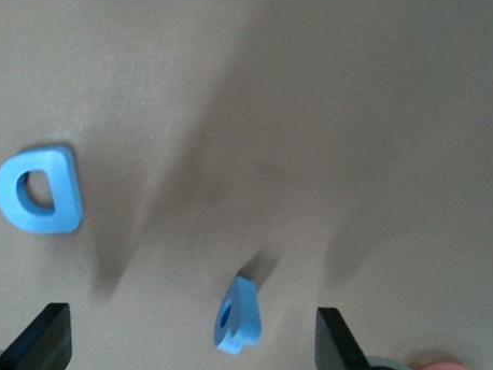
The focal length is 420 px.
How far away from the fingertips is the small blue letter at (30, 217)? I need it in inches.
3.0 in

